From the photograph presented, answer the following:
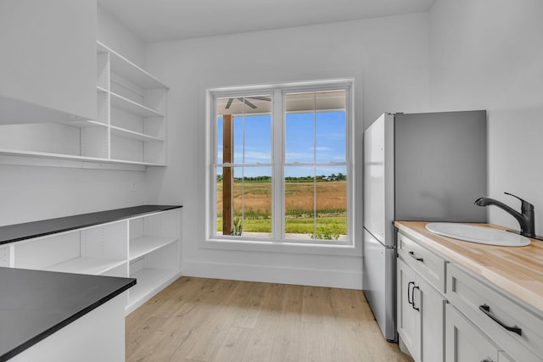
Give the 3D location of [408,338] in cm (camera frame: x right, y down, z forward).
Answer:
(92, 106, 169)

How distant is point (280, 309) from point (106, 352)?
6.18ft

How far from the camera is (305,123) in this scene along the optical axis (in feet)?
10.2

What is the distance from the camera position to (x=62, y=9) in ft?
2.13

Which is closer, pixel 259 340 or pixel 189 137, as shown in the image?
pixel 259 340

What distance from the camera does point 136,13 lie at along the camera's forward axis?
2.76 m

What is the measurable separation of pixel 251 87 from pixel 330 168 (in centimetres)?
139

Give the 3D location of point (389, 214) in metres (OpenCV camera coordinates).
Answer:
(0.90, 0.26, 1.92)

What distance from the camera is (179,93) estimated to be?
3.26 metres

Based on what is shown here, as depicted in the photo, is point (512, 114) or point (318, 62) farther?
point (318, 62)

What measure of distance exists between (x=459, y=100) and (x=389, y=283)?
1.68m

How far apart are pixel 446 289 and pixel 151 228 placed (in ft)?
10.3

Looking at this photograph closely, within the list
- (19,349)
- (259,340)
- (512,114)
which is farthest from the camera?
(259,340)

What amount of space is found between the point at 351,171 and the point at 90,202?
9.27 ft

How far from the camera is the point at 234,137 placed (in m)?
3.26

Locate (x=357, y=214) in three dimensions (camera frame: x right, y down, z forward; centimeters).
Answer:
(97, 37, 285)

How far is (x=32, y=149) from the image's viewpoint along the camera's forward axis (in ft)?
6.72

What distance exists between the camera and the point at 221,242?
3148 millimetres

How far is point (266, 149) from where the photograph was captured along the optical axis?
3.16 m

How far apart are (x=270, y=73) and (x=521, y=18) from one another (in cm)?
216

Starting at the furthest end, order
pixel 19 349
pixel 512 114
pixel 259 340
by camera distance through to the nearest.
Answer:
1. pixel 259 340
2. pixel 512 114
3. pixel 19 349

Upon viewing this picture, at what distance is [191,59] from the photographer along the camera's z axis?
325 cm

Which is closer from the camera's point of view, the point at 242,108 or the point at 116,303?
the point at 116,303
